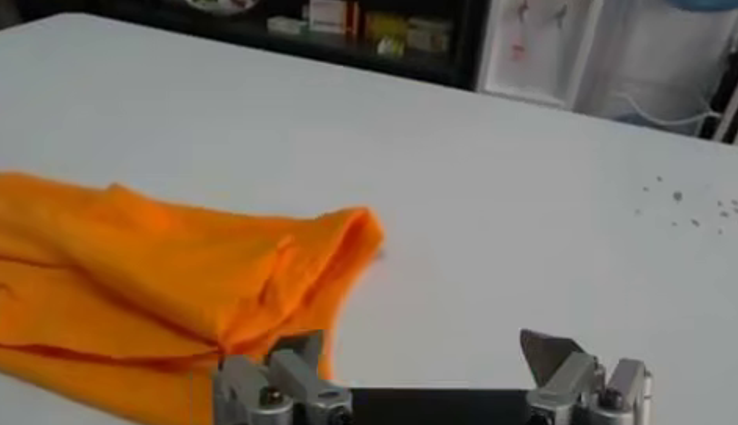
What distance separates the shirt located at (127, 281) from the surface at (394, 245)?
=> roughly 18.4 cm
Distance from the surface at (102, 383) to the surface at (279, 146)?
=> roughly 28.1 cm
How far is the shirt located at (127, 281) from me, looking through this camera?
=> roughly 32.7 cm
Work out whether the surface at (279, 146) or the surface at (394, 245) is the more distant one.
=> the surface at (279, 146)
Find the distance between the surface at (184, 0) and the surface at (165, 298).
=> roughly 186.0 cm
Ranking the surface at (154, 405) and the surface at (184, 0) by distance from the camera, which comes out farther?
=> the surface at (184, 0)
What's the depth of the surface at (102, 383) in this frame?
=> roughly 28.4 cm
